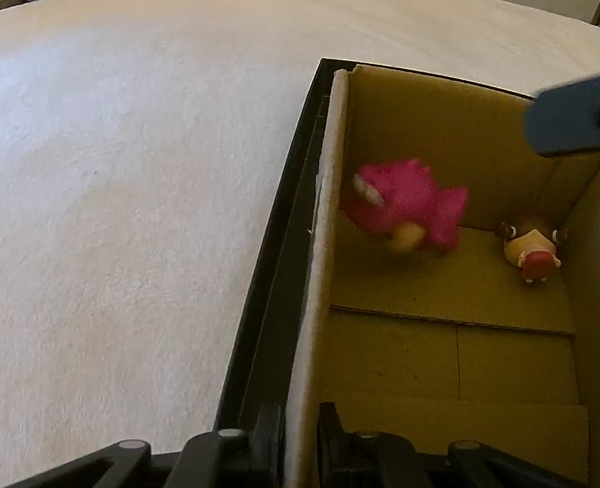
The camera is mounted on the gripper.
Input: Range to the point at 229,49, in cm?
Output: 37.8
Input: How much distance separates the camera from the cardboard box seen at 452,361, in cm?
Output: 20.1
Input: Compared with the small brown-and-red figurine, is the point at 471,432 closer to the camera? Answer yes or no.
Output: yes
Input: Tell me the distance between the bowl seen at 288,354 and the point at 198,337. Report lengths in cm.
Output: not in view
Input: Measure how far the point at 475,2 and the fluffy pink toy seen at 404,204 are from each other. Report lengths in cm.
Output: 40.5
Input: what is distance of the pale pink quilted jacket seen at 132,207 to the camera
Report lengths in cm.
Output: no pale pink quilted jacket in view
